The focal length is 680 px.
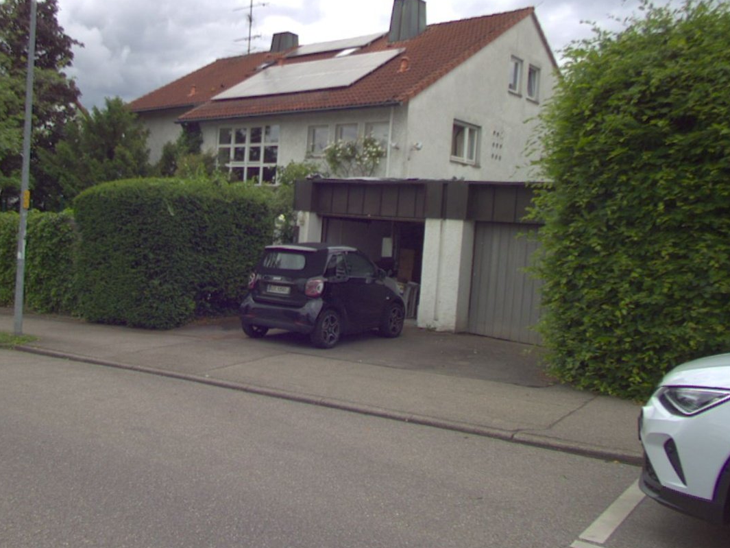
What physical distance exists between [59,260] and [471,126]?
12437 millimetres

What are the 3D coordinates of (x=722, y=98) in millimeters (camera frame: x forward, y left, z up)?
(7497, -3509, 1725)

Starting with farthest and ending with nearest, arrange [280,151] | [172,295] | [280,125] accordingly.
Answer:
[280,151], [280,125], [172,295]

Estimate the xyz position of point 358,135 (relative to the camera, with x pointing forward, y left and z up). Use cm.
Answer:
(1859, 22, 364)

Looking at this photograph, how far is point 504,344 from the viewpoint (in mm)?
12364

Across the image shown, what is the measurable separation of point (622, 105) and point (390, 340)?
5.31 meters

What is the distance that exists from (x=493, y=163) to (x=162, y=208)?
12941mm

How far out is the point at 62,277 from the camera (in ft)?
46.6

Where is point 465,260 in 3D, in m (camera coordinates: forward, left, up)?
(12.94, -1.76, 0.24)

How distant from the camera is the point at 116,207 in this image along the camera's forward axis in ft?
39.2

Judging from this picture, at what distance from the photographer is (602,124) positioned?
8477mm

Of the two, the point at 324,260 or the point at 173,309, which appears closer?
the point at 324,260

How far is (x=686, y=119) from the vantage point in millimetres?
9373

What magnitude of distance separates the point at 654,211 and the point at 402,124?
424 inches

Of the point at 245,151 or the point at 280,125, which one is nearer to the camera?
the point at 280,125

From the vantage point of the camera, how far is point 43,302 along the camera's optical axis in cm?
1435

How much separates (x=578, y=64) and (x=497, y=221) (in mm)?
3197

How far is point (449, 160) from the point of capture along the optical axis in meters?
19.7

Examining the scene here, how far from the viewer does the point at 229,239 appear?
12.8 meters

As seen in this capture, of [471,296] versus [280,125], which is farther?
[280,125]

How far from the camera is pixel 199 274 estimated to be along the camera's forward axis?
40.5 ft

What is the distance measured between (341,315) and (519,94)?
14.9m

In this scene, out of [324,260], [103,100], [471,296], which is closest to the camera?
[324,260]
